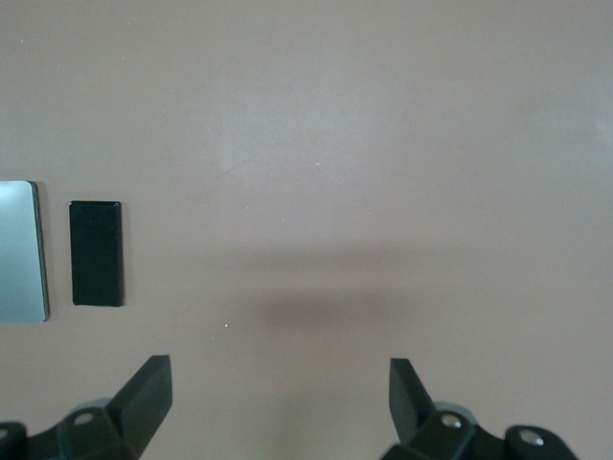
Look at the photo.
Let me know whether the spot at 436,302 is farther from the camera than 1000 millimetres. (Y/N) N.
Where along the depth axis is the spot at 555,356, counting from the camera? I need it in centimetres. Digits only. 57.7
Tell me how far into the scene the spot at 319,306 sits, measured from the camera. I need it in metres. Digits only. 0.563
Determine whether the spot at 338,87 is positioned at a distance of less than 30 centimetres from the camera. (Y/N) N.
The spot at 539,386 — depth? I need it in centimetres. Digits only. 58.2
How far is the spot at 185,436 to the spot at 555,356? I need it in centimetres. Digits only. 59.9
